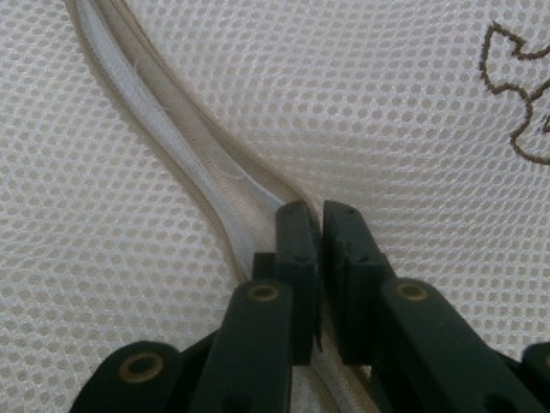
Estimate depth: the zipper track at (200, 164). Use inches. That's 4.1 inches.
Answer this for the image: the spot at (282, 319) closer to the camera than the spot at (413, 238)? Yes.
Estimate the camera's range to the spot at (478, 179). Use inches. About 4.2 inches from the camera.
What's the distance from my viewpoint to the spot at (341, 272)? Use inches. Around 3.1 inches.
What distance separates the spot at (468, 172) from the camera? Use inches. I'd estimate 4.2 inches.
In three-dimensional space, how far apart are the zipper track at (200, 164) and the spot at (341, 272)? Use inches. 2.0 inches
